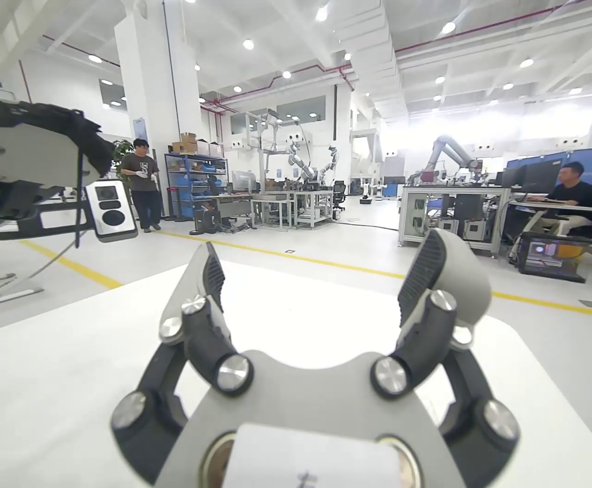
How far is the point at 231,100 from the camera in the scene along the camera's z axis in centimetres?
651.0

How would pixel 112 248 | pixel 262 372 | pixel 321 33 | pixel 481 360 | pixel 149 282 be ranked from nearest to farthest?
pixel 262 372, pixel 481 360, pixel 149 282, pixel 112 248, pixel 321 33

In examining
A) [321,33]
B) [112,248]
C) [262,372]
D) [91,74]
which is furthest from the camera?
[91,74]

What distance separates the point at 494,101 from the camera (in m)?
5.65

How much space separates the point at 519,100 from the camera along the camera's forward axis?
5.42m

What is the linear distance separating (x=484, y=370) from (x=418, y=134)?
755.4cm

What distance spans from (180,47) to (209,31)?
775mm

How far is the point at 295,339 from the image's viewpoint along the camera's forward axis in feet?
1.36

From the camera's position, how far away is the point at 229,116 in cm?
649.2

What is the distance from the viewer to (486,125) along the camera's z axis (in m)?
5.79

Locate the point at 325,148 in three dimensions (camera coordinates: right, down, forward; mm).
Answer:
(365, -2415, 6186)

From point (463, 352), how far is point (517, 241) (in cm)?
315.2

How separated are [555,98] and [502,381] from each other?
8.19 m

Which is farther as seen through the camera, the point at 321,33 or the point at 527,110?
the point at 527,110

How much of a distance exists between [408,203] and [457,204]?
26.14 inches

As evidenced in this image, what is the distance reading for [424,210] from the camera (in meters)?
3.17

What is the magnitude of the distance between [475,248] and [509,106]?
5436mm

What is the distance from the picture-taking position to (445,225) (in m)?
3.02

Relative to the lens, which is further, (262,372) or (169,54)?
(169,54)

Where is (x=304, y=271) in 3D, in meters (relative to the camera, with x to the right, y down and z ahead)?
(-0.108, 0.486, 2.330)

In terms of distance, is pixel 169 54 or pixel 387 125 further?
pixel 387 125

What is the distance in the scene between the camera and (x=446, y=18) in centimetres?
393.3

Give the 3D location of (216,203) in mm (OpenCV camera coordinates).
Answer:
(-1962, -500, 4135)
